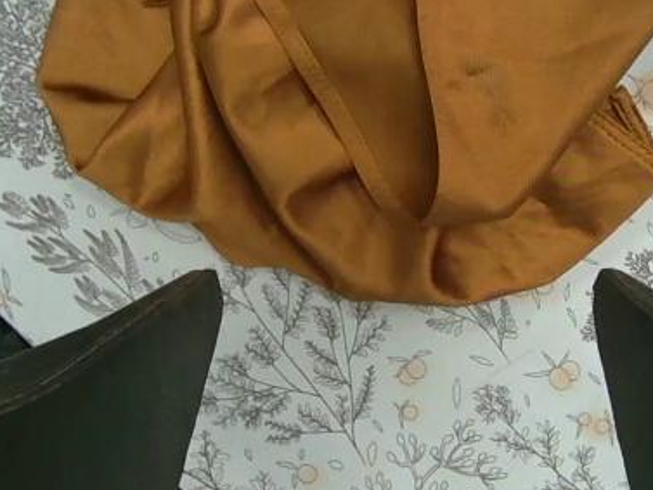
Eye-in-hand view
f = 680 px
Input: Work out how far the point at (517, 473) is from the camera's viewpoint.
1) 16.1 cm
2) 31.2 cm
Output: 2
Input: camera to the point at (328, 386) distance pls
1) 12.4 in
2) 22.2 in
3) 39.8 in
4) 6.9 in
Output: 1
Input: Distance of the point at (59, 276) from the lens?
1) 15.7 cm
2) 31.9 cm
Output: 2
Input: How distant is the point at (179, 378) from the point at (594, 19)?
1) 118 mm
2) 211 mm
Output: 2
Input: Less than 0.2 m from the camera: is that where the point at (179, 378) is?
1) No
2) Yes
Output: 2
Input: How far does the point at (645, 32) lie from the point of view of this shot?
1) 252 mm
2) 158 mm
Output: 1
